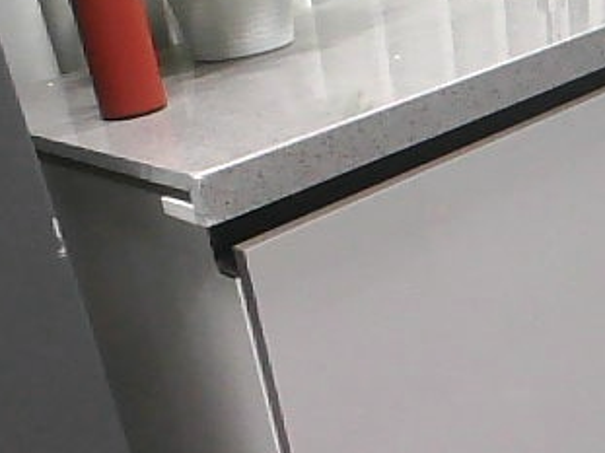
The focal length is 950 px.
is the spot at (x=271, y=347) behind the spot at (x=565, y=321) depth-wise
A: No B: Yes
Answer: A
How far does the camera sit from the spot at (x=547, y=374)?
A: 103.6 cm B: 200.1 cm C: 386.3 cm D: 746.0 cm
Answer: A
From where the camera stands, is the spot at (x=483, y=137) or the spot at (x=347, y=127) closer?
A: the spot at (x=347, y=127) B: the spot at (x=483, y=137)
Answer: A
